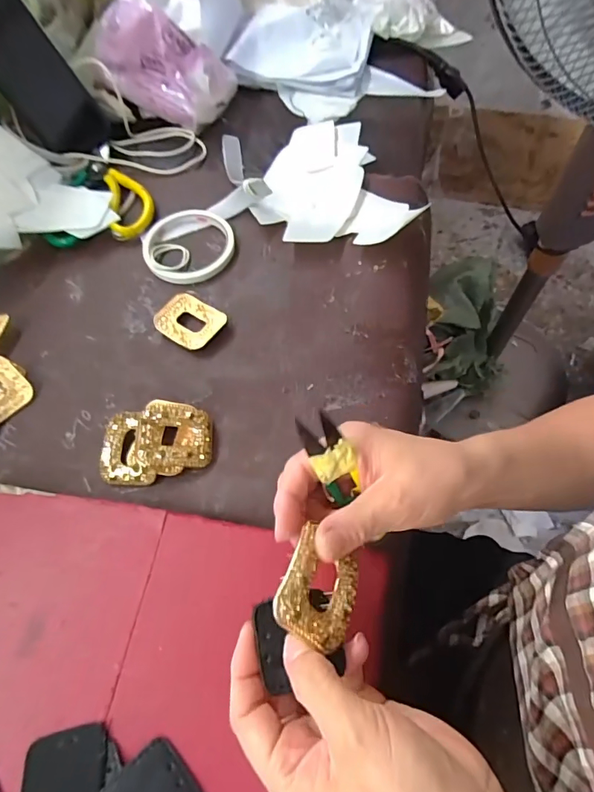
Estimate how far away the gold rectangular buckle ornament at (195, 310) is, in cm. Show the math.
Opposite edges: (162, 307), (214, 336)
Actual size ≈ 5.4 cm
Size in the image = √((214 − 162)² + (336 − 307)²) = 60 px
Focal length ≈ 450 px
Distance from the camera = focal length × actual size ÷ size in the image = 450 × 5.4 ÷ 60 = 40.5 cm
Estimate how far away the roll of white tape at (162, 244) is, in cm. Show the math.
Opposite edges: (141, 248), (235, 248)
Actual size ≈ 9.5 cm
Size in the image = 235 − 141 = 94 px
Distance from the camera = focal length × actual size ÷ size in the image = 450 × 9.5 ÷ 94 = 45.5 cm
